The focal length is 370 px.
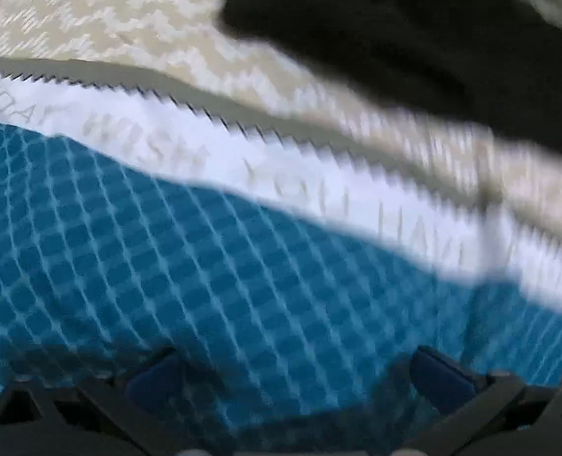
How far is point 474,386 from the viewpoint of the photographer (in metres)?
0.088

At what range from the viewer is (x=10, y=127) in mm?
150

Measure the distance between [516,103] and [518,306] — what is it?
0.197 meters

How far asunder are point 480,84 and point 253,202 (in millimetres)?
235

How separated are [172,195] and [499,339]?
0.182 m

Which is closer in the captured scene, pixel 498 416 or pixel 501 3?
pixel 498 416

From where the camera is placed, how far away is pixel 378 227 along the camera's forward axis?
0.588 feet

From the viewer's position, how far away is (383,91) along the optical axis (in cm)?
22.6

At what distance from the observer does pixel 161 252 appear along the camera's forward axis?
14.5 cm

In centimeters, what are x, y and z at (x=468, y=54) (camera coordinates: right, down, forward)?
(16.7, -16.5, 27.5)

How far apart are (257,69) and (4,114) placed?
5.95 inches

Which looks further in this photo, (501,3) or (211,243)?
(501,3)

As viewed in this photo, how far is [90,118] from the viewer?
0.163 meters

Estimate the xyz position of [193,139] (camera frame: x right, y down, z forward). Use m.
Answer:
(-0.043, -0.044, 0.173)

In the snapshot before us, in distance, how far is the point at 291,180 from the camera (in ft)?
0.589

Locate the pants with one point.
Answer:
[429, 51]

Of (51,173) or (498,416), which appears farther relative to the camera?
(51,173)

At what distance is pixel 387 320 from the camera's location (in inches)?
6.14
